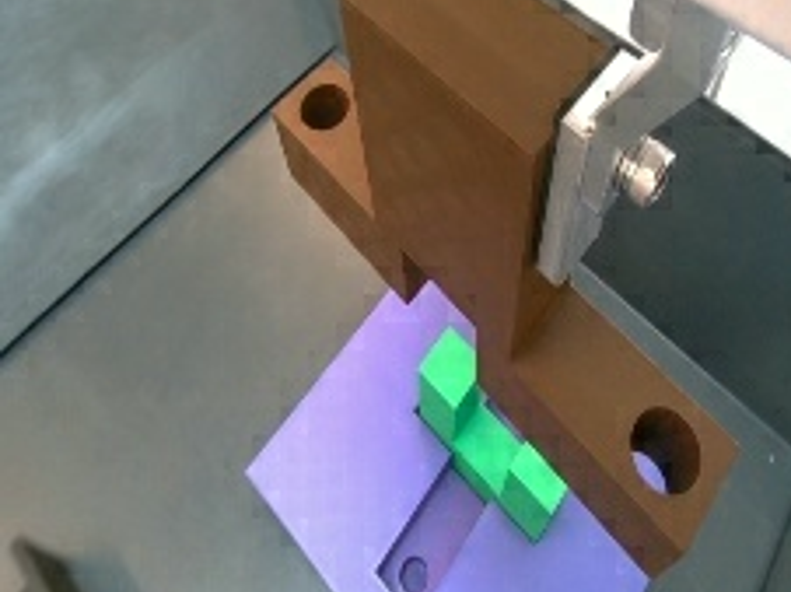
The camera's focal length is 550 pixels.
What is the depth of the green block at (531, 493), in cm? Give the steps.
Physical span ≈ 3.0 cm
Edge pixels: (507, 481), (557, 506)
Apparent span = √((557 − 507)² + (506 − 481)²) = 56 px
Depth = focal length × physical span ÷ apparent span = 550 × 3.0 ÷ 56 = 29.5 cm
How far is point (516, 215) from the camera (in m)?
0.122
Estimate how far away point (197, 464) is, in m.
0.415
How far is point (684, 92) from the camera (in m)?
0.097
